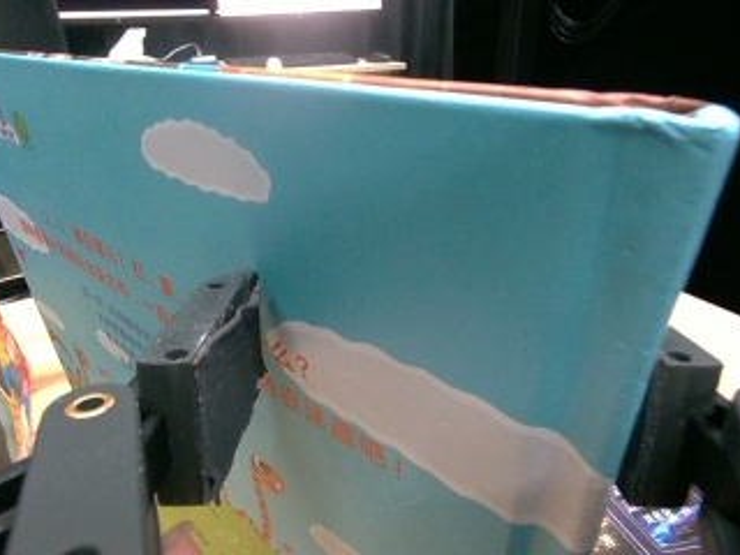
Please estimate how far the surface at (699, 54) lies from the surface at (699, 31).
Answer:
Looks like 0.052 m.
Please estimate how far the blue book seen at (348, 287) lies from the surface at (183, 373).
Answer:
Looks like 0.027 m.
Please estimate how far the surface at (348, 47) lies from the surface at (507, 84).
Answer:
Looks like 0.982 m.
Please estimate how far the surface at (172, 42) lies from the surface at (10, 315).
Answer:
Looks like 1.591 m.
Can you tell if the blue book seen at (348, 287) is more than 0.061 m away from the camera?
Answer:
Yes
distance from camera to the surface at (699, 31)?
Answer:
Somewhere near 1.225 m.
